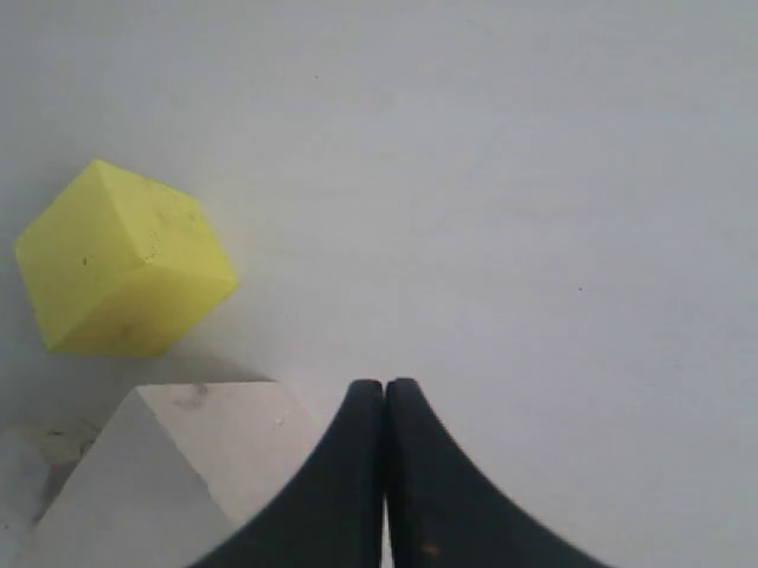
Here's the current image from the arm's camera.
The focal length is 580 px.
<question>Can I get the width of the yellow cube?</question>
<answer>9.0 centimetres.</answer>
